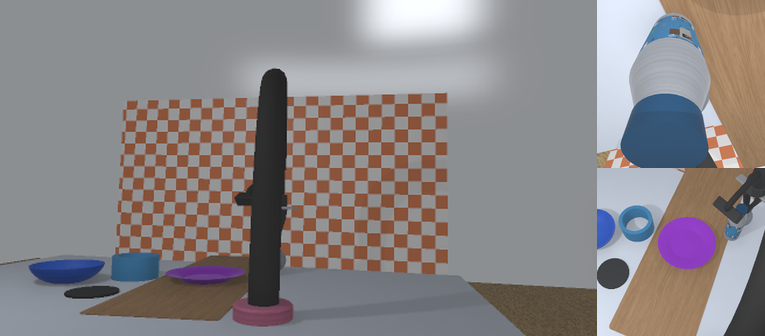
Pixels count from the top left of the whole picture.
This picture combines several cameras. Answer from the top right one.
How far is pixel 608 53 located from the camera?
173 mm

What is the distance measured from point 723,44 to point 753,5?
4.4cm

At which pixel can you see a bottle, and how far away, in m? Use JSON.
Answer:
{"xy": [667, 116], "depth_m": 0.045}

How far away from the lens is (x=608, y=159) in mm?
616

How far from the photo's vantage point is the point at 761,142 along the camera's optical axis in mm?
266

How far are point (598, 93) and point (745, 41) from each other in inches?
7.72

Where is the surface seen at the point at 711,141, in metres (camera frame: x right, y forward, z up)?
(0.103, 0.523, -0.194)

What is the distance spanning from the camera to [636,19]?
15.3 cm

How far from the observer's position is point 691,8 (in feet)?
0.484

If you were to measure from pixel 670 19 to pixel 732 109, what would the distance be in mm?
157

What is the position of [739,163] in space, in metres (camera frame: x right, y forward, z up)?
(0.165, 0.437, -0.225)

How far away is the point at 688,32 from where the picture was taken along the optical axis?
105 millimetres

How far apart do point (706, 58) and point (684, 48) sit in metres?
0.107

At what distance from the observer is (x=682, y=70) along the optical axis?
0.216 ft

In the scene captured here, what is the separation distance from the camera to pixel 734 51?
0.173m
